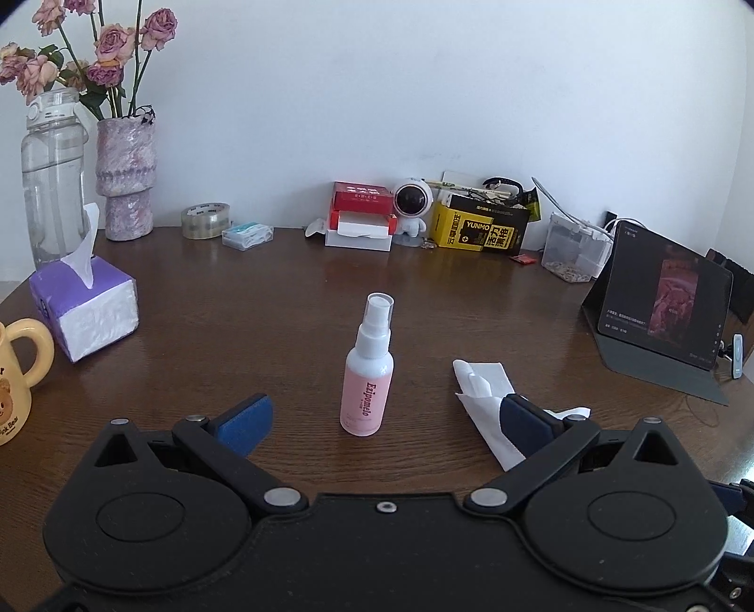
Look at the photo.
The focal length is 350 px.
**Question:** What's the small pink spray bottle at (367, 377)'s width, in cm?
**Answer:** Approximately 3.2 cm

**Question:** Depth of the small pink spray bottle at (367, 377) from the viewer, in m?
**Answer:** Approximately 0.232 m

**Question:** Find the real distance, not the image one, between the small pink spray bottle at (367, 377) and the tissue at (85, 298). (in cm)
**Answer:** Approximately 27.8 cm

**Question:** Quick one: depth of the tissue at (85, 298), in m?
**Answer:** Approximately 0.241 m

